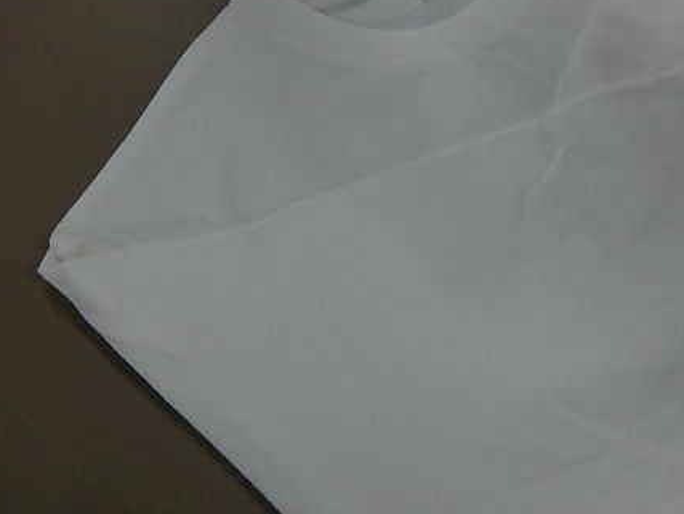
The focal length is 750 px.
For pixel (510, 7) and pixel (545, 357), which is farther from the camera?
Pixel (510, 7).
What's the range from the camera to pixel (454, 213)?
35.5 cm.
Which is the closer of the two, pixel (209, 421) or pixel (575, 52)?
Pixel (209, 421).
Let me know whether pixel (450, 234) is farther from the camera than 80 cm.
No.
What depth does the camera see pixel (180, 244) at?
35.5 cm.
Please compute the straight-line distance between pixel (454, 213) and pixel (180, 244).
13.1 cm.
